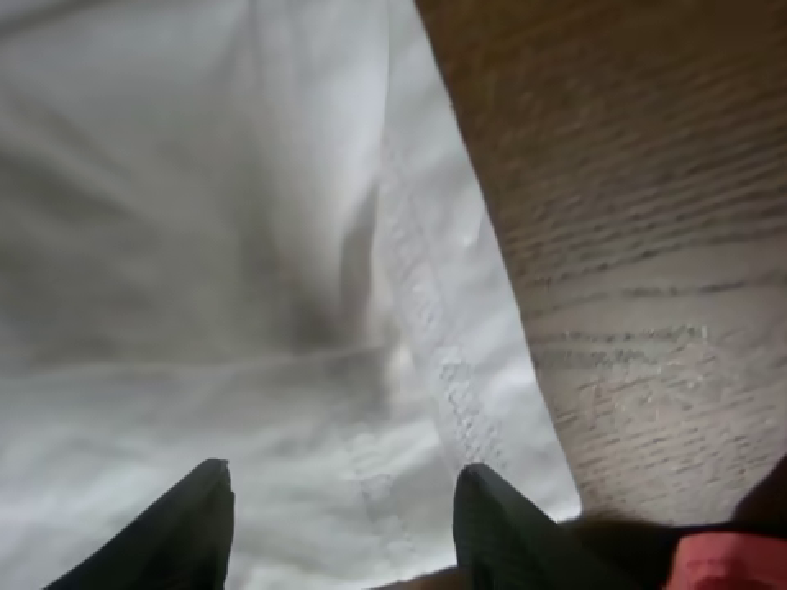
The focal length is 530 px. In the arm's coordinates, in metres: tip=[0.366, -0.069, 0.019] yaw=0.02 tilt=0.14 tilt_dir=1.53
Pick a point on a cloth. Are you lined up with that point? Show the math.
Cloth: pixel (725, 559)
Spot straight below the gripper: (341, 414)
Gap right in the picture ~ 0.093 m
Gap up in the picture ~ -0.039 m
Picture right, in the arm's axes = (cos(yaw), sin(yaw)) = (cos(0.02), sin(0.02)) = (1.000, 0.020)
Picture up, in the arm's axes = (-sin(yaw), cos(yaw)) = (-0.020, 1.000)
Move = gap right * picture right + gap up * picture up = 0.093 * (1.000, 0.020) + (-0.039) * (-0.020, 1.000) = (0.094, -0.037) m
New position = tip + move = (0.366, -0.069) + (0.094, -0.037) = (0.460, -0.106) m
Length of the move = sqrt(0.094**2 + (-0.037)**2) = 0.101 m
Lined up (within 0.02 m)? 0.101 >= 0.02, so no
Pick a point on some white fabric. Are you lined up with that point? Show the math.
White fabric: pixel (163, 271)
Spot straight below the gripper: (341, 414)
Gap right in the picture ~ -0.038 m
Gap up in the picture ~ 0.033 m
Picture right, in the arm's axes = (cos(yaw), sin(yaw)) = (cos(0.02), sin(0.02)) = (1.000, 0.020)
Picture up, in the arm's axes = (-sin(yaw), cos(yaw)) = (-0.020, 1.000)
Move = gap right * picture right + gap up * picture up = -0.038 * (1.000, 0.020) + 0.033 * (-0.020, 1.000) = (-0.039, 0.032) m
New position = tip + move = (0.366, -0.069) + (-0.039, 0.032) = (0.327, -0.037) m
Length of the move = sqrt((-0.039)**2 + 0.032**2) = 0.050 m
Lined up (within 0.02 m)? 0.050 >= 0.02, so no
